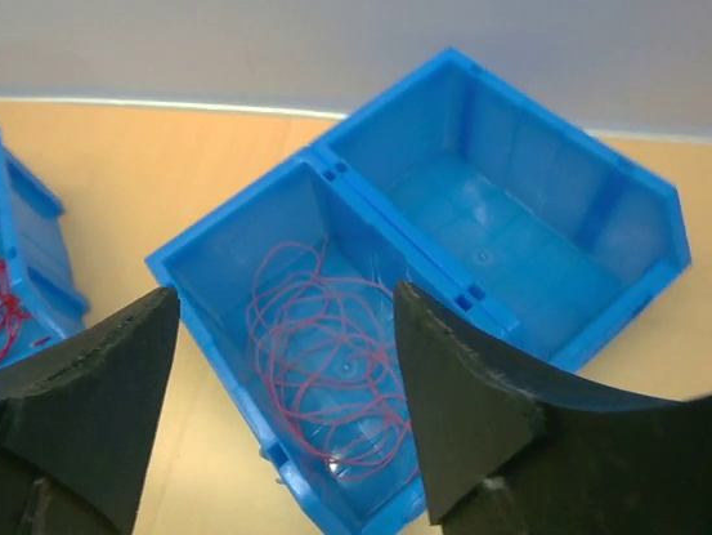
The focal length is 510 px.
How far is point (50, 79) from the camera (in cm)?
64.7
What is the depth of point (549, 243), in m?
0.425
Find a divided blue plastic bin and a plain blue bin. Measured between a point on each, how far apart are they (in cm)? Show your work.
Divided blue plastic bin: at (452, 187), depth ≈ 47.1 cm
Plain blue bin: at (536, 218), depth ≈ 43.8 cm
Gap across the image ≈ 7.0 cm
Depth gap = 47.1 − 43.8 = 3.3 cm
Distance = √(gap across the image² + depth gap²) = √(7.0² + 3.3²) = 7.7 cm
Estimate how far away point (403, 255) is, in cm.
33.2
